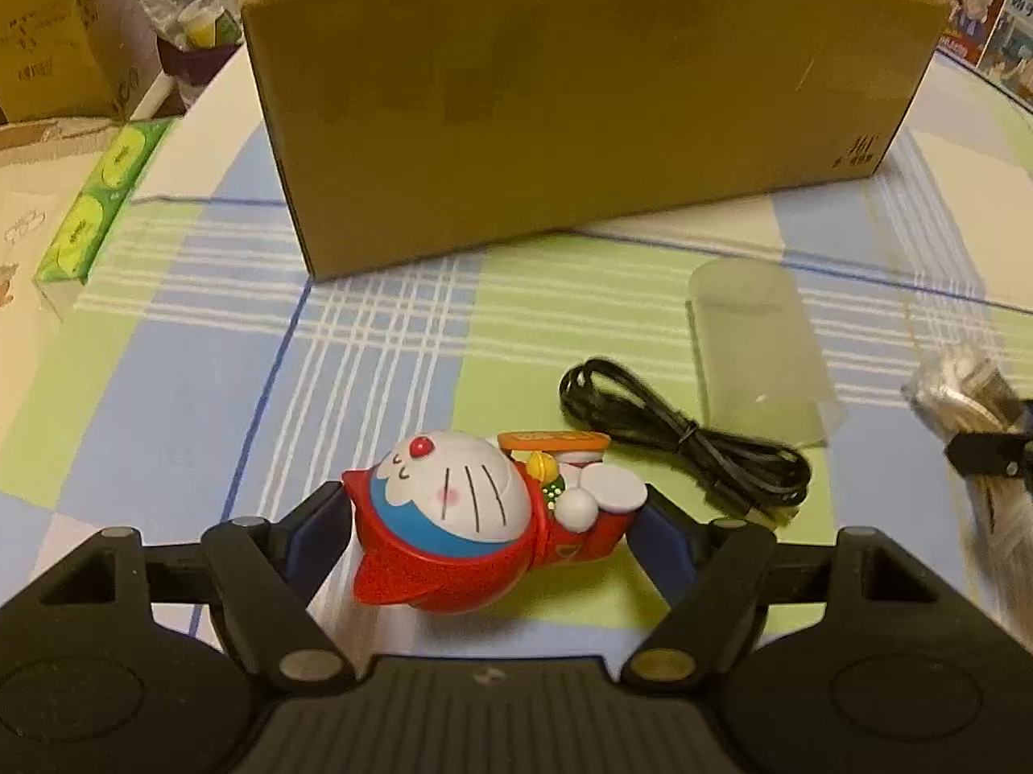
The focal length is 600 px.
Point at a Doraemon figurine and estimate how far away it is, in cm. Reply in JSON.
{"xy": [453, 517], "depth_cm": 12.1}
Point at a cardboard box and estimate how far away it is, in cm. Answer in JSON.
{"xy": [609, 42], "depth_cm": 18.4}
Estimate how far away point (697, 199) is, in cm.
27.1
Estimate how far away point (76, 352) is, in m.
0.219
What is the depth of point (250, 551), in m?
0.088
